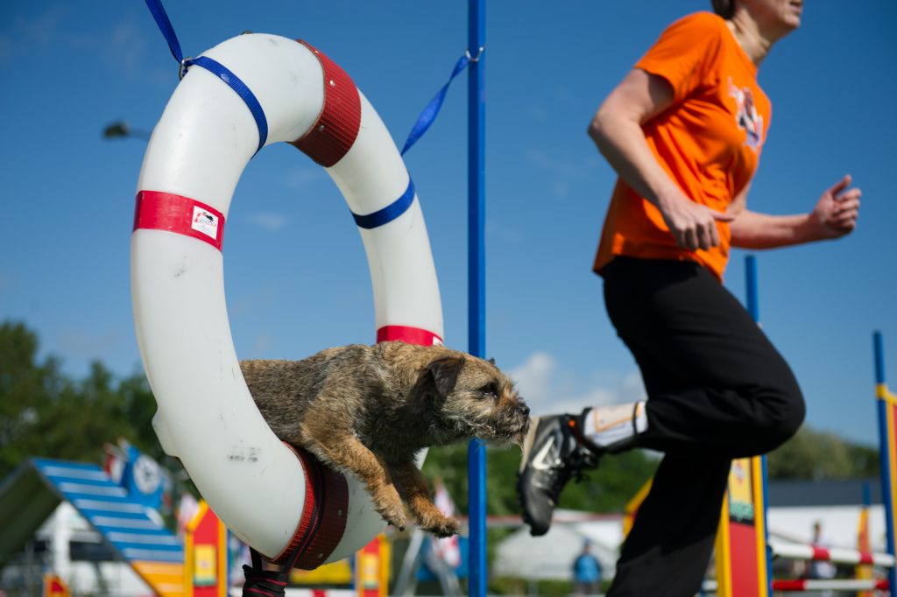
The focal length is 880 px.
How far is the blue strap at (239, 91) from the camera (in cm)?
227.7
